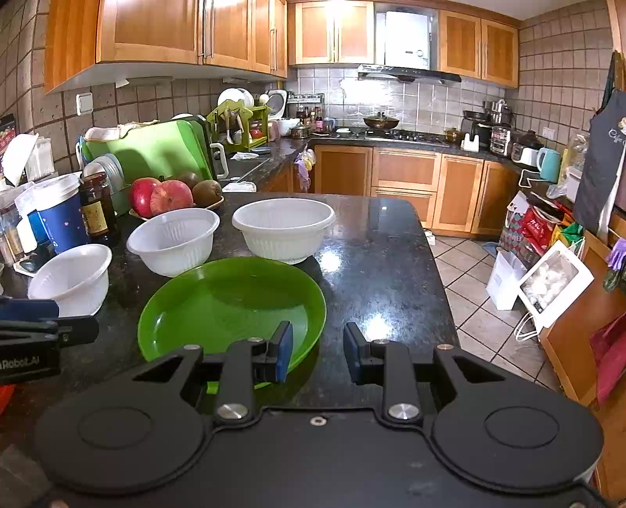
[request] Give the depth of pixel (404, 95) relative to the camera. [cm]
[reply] Around 255.5 centimeters
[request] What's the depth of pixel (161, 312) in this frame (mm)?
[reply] Around 281 millimeters
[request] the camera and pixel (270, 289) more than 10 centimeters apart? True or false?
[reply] True
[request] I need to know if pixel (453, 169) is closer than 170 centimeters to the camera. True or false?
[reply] False
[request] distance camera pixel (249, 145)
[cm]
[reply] Around 181.9 centimeters
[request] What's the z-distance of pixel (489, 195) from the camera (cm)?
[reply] Around 234.9 centimeters
